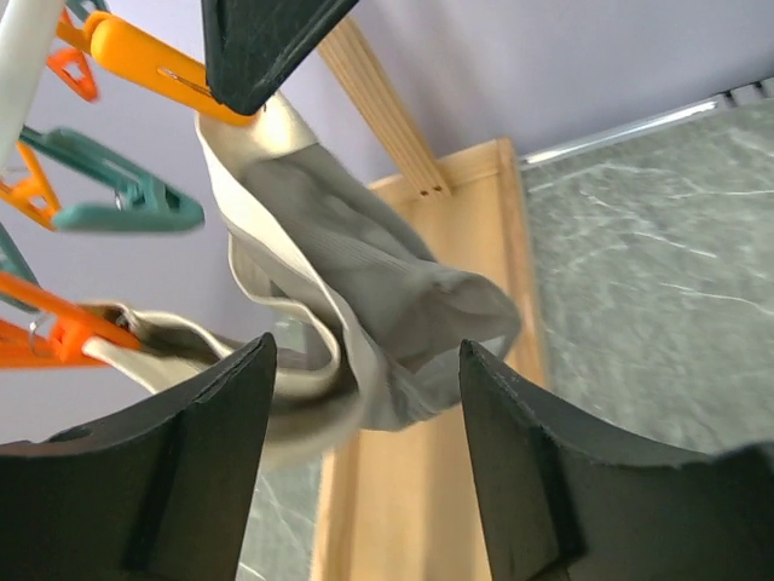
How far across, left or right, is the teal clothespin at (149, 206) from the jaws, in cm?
8 cm to the left
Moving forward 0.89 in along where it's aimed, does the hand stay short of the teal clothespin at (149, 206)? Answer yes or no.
Yes
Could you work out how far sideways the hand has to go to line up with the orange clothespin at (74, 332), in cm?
10 cm to the left
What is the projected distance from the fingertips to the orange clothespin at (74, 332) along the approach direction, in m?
0.01 m
